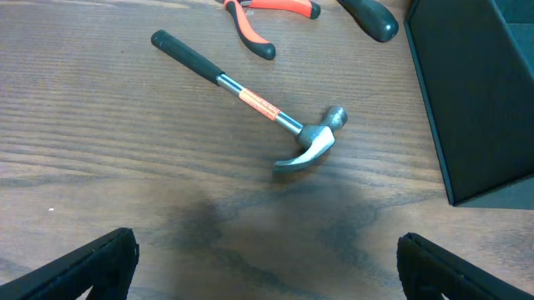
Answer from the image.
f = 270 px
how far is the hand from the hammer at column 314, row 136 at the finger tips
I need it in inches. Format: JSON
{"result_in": 4.0}
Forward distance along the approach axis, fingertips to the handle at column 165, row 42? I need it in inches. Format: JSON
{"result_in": 7.1}
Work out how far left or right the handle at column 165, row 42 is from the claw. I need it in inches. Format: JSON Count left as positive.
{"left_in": 3.5}
